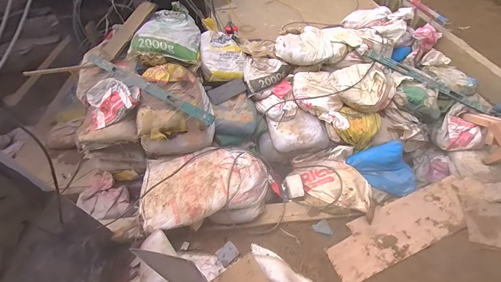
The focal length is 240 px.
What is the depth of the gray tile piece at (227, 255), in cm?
139.7
